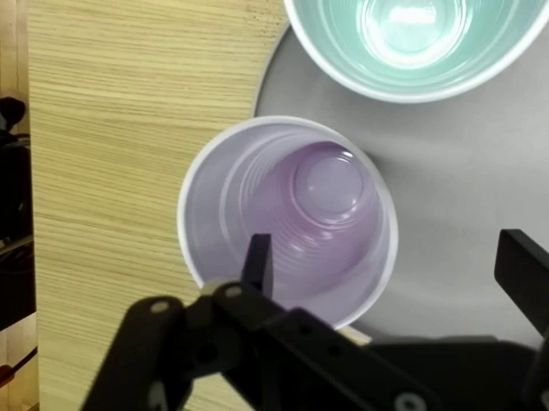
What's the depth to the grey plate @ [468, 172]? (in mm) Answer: 256
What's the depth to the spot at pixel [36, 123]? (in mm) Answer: 346
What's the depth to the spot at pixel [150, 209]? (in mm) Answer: 329
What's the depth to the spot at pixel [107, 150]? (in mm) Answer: 331
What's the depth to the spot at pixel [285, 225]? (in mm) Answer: 272
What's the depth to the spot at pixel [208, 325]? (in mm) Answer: 113
